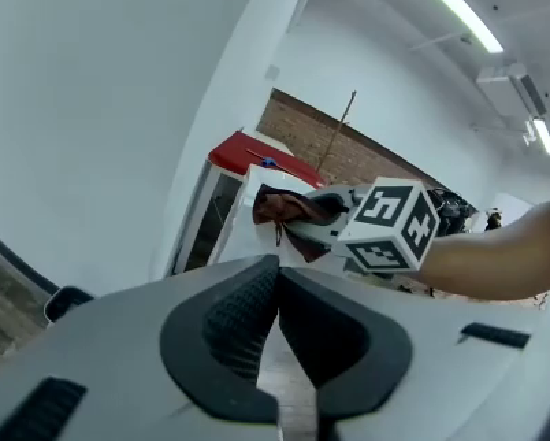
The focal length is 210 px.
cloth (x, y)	(286, 210)
